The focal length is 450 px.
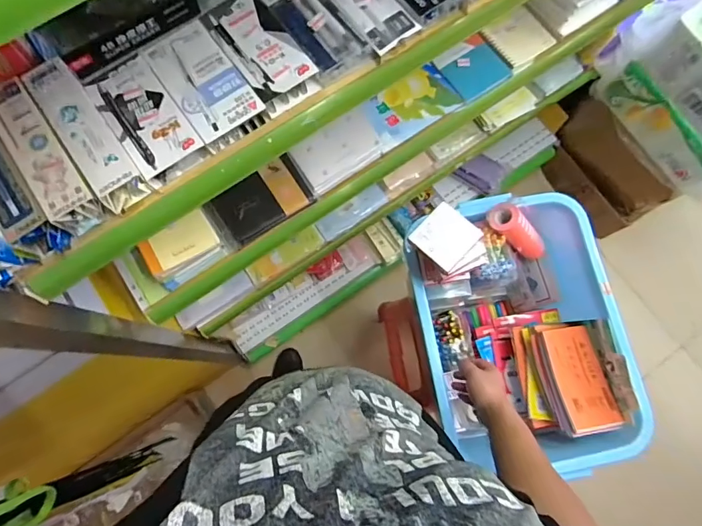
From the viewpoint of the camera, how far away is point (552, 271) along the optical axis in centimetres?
91.8

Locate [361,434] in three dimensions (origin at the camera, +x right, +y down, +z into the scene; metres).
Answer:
(0.009, 0.144, 0.376)

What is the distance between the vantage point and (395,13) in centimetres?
52.6

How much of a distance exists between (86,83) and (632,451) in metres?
0.959

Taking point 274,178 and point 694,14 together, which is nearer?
point 274,178

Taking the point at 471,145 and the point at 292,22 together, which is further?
the point at 471,145

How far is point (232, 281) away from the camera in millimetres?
1005

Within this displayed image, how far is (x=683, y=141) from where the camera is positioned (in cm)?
106.5

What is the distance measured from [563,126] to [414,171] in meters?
0.654

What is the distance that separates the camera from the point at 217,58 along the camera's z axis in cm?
50.5

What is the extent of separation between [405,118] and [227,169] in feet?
1.340

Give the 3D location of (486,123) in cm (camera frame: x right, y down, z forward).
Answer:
(33.4, -34.2, 110.3)

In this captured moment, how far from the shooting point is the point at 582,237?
32.68 inches

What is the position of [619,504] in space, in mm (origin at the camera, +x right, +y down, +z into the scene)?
(1009, 909, 1692)

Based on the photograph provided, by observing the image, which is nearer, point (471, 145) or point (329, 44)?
point (329, 44)

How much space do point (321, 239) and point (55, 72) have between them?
0.637 meters

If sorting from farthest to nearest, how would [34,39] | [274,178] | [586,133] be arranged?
[586,133] > [274,178] > [34,39]

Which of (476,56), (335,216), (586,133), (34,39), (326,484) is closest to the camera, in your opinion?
(326,484)

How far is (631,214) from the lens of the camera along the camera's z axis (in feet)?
4.520

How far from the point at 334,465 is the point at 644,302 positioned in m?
1.559

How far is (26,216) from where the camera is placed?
0.443m

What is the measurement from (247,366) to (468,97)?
108.0cm

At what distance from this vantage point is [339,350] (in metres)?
1.489
